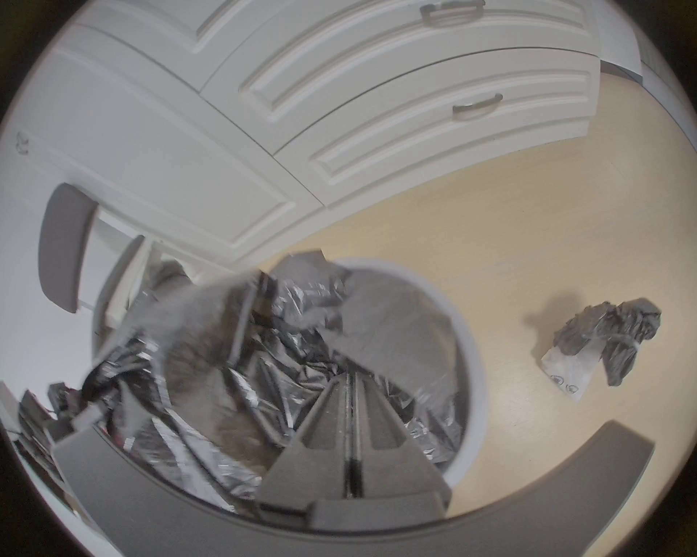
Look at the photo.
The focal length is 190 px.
**From the camera's point of view, which is nearer: pixel x=402, y=209 or pixel x=296, y=174?**
pixel x=296, y=174

**How far away does pixel x=487, y=347 sit from the point where this was shot?**
26.4 cm

**Calculate the distance from pixel x=296, y=174 to pixel x=293, y=239.**
25.2 cm

**distance from camera to pixel x=422, y=268?**
37.0 cm

**Estimate depth: pixel x=293, y=239.**
59.0 cm

**I want to know how far pixel x=422, y=268 is from pixel x=402, y=209.**
16.5 cm

**When you look at this photo, can you tell me which of the two, pixel x=351, y=188 or pixel x=491, y=350, is positioned farther away from the camera that took it?**
pixel x=351, y=188

**Taking depth into account, what's the distance between pixel x=487, y=347 and pixel x=351, y=188?**
43.1 cm

